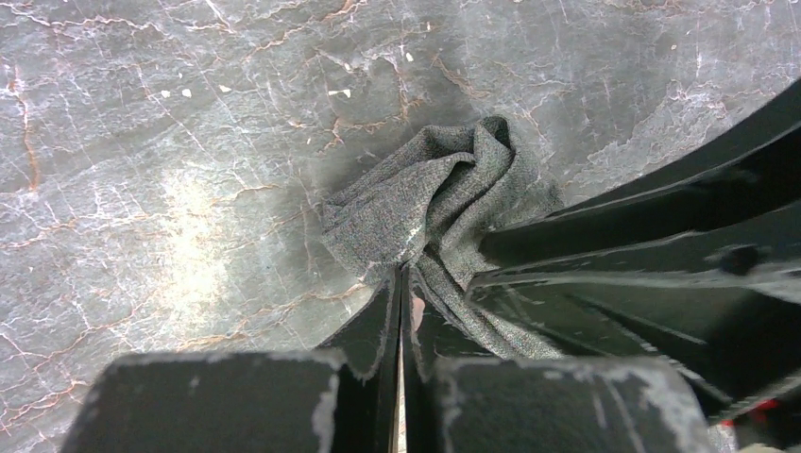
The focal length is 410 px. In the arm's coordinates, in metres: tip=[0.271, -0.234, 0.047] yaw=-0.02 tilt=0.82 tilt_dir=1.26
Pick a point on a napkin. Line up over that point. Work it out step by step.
Napkin: pixel (434, 193)
Where the gripper would land: (378, 260)
Error right in the image: about 0.014 m
Error up in the image: about 0.030 m
Image right, in the arm's axes = (cos(yaw), sin(yaw)) = (cos(-0.02), sin(-0.02)) = (1.000, -0.020)
Image up, in the arm's axes = (-sin(yaw), cos(yaw)) = (0.020, 1.000)
Move = error right * image right + error up * image up = 0.014 * (1.000, -0.020) + 0.030 * (0.020, 1.000) = (0.015, 0.030) m
Goal = tip + move = (0.271, -0.234) + (0.015, 0.030) = (0.286, -0.204) m
Length of the move = sqrt(0.015^2 + 0.030^2) = 0.034 m
Lined up before the move (within 0.02 m)? 0.034 >= 0.02, so no
